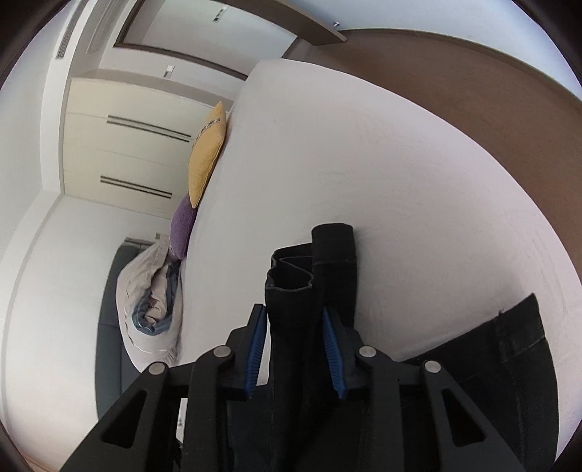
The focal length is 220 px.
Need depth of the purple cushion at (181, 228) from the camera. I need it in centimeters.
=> 104.4 centimeters
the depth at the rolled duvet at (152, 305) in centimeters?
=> 97.6 centimeters
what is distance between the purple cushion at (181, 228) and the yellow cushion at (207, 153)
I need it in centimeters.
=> 42.4 centimeters
